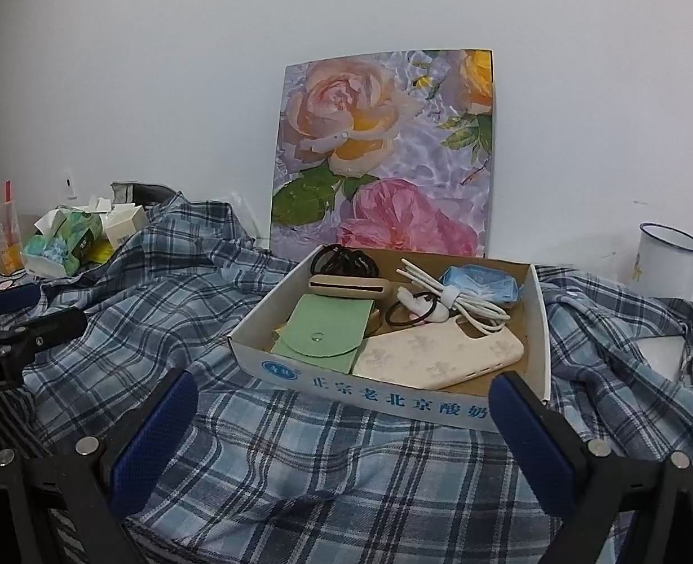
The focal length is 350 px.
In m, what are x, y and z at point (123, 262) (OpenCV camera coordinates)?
(-0.303, -0.024, 0.401)

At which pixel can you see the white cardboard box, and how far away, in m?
(387, 397), 0.224 m

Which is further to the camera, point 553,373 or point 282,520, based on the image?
point 553,373

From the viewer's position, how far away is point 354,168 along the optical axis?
42.8 cm

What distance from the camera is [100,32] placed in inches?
21.09

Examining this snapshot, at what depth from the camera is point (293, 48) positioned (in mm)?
449

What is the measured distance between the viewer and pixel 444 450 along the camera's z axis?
7.45 inches

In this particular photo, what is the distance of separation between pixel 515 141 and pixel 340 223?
269 millimetres

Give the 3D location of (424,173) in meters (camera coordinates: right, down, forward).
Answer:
(0.094, -0.129, 0.392)

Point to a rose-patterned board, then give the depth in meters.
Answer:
(387,154), 0.407 meters

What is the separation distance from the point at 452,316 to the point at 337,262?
143 mm

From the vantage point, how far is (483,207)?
14.58 inches

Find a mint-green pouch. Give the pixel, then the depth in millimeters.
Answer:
[324, 335], 286 millimeters

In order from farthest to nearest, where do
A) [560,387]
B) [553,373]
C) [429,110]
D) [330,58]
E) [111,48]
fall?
1. [111,48]
2. [330,58]
3. [429,110]
4. [553,373]
5. [560,387]

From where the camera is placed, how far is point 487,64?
0.34 meters

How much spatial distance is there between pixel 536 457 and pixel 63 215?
623 mm

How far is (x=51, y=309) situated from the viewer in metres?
0.32

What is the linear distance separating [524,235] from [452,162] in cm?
17.8

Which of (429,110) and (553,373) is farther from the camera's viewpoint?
(429,110)

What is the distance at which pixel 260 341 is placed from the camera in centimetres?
30.2
